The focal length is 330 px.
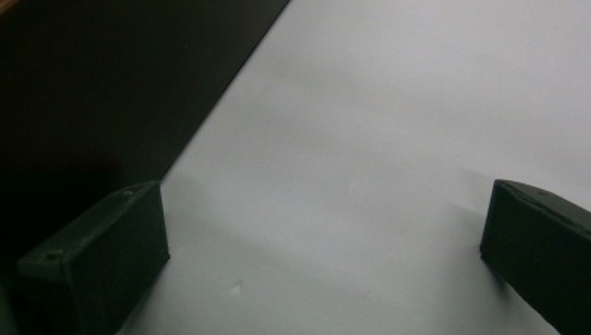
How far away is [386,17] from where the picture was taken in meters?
0.17

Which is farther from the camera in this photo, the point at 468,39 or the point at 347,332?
the point at 468,39

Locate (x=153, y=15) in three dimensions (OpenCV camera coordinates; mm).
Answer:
(-43, -45, 98)

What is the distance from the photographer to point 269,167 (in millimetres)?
131

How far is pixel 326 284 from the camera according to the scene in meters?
0.11

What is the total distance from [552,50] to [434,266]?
0.12 meters

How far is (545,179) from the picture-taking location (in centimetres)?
12.5

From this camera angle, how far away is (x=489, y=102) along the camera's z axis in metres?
0.14

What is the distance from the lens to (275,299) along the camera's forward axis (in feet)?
0.36

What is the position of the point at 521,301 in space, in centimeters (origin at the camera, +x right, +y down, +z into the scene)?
(7.2, 4.3, 10.3)

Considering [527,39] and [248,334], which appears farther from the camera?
[527,39]

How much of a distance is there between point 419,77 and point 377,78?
1.9cm

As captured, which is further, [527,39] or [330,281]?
[527,39]

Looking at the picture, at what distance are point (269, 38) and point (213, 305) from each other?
0.12 meters

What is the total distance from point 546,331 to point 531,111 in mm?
86

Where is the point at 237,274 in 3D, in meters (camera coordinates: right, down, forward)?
(-0.020, 0.037, 0.114)

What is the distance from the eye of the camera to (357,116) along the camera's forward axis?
0.457 ft

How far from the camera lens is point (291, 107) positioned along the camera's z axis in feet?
0.47

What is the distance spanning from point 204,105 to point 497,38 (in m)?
0.14

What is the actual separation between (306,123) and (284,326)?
0.08 m

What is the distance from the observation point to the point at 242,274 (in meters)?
0.11
